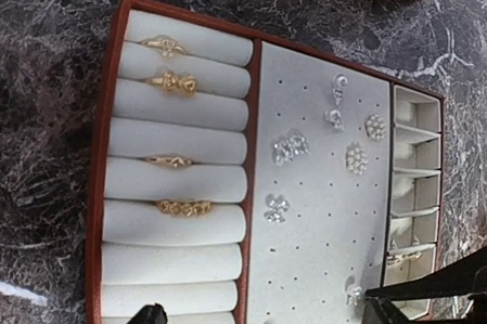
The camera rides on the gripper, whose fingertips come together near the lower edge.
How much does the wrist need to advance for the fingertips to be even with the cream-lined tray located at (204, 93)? The cream-lined tray located at (204, 93): 74mm.
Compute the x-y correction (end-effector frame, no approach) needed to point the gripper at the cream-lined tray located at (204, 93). Slide 24mm left and 39mm up.
